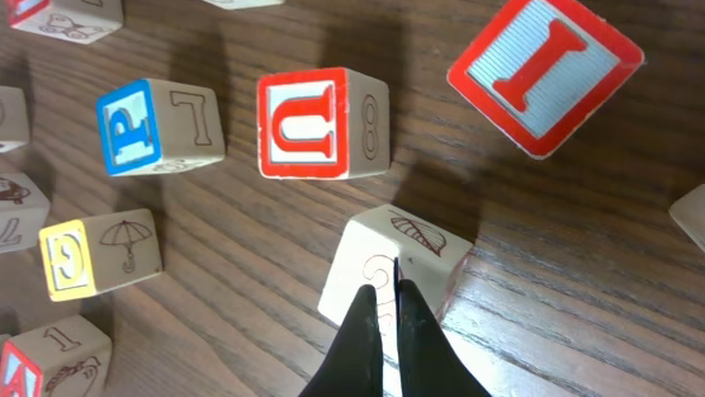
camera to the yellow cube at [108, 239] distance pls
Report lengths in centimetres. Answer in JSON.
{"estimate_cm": 16.4}

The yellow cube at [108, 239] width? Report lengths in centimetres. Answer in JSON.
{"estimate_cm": 2.9}

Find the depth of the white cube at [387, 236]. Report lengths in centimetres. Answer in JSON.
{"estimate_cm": 10.8}

